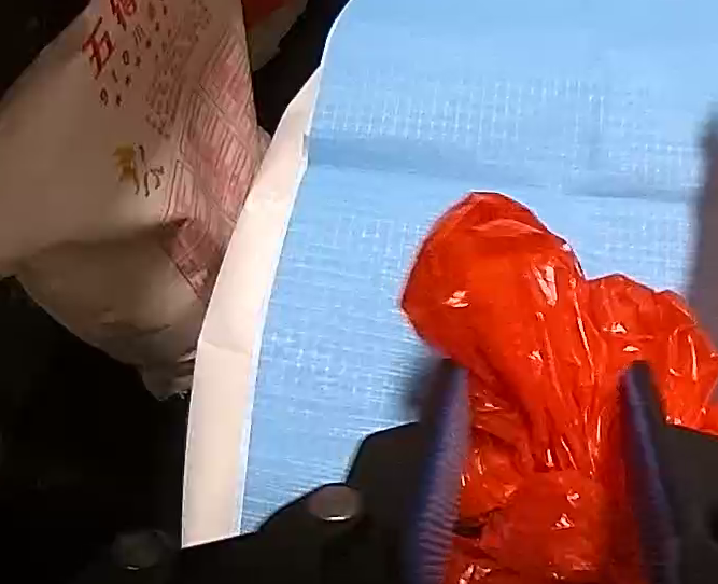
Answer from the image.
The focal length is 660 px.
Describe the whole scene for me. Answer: A gripper with two dark jaws is positioned around shiny, crumpled red plastic, with a light blue sheet with a pale edge behind it. To the left is a whitish bag with red printing, and the surroundings are dark.
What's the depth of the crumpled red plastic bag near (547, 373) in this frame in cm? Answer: 11.6 cm
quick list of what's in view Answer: red plastic, blue sheet with pale edge, printed whitish bag, gripper jaws
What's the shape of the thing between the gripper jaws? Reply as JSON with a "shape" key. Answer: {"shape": "irregular, crumpled"}
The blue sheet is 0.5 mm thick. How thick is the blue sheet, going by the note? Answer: The blue sheet is 0.5 mm thick.
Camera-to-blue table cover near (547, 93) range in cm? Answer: 21.4 cm
